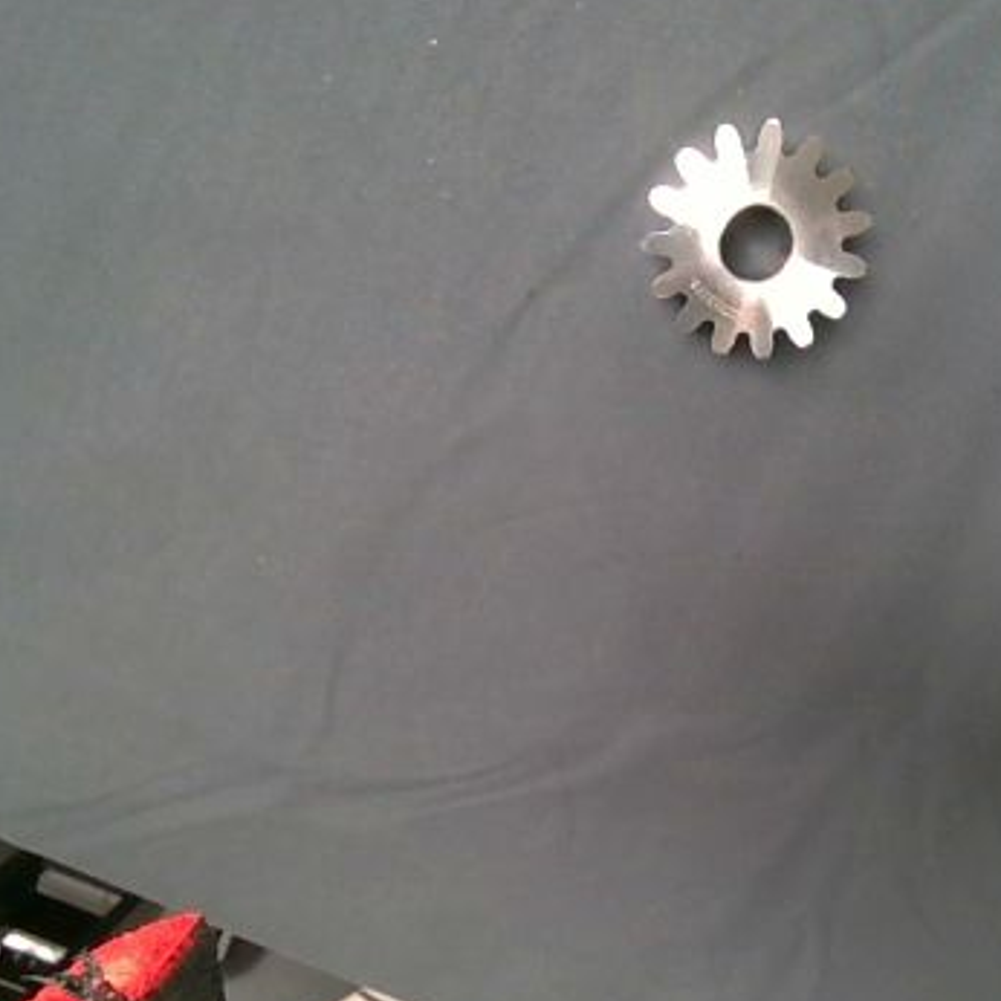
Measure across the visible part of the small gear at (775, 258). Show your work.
Real size ≈ 5.4 cm
Endpoints: (676, 160), (834, 317)
Size in the image = √((834 − 676)² + (317 − 160)²) = 223 px
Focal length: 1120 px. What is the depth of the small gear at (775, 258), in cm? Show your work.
Distance from the camera = focal length × real size ÷ size in the image = 1120 × 5.4 ÷ 223 = 27.1 cm
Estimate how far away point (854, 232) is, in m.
0.268
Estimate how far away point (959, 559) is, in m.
0.313
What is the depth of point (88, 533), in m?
0.309
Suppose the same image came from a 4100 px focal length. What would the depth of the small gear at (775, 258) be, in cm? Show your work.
Distance from the camera = focal length × real size ÷ size in the image = 4100 × 5.4 ÷ 223 = 99.3 cm
